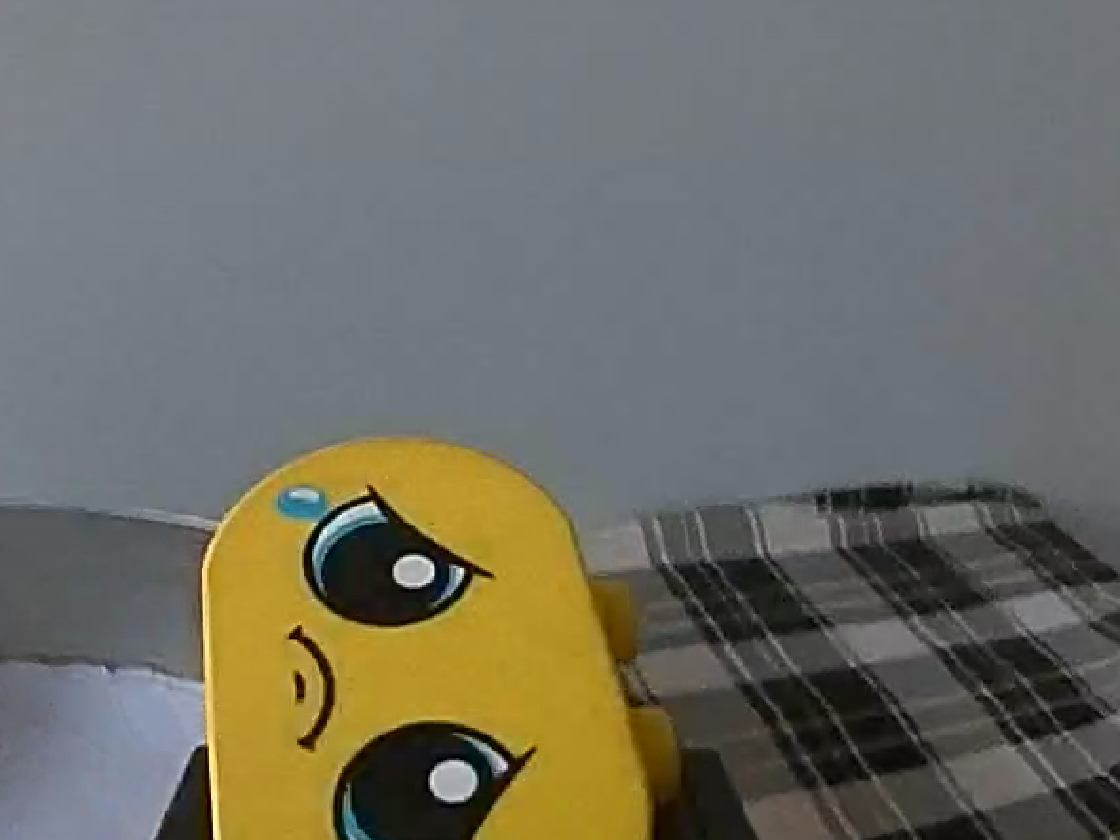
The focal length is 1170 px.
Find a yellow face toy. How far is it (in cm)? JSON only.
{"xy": [438, 778], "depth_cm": 9.8}
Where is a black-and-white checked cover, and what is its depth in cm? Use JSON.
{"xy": [1062, 812], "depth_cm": 26.4}
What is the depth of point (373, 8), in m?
0.308
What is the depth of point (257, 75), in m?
0.310
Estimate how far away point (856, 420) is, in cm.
40.3
